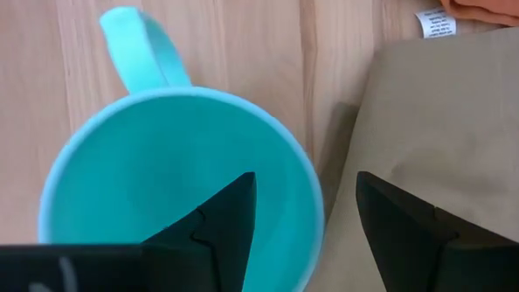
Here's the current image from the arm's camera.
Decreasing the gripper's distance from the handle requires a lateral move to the left.
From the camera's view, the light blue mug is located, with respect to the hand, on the left.
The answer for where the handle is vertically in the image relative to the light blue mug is up.
